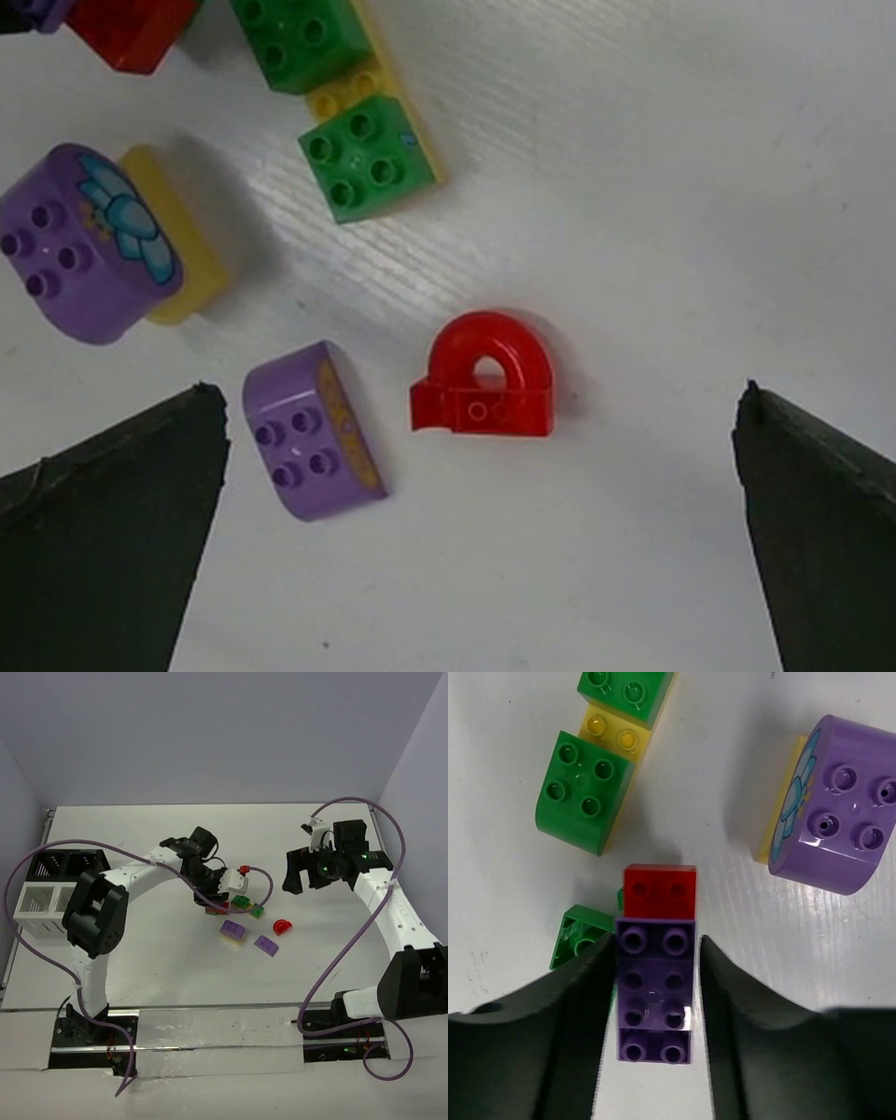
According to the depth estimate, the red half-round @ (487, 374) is 0.312 m from the camera.
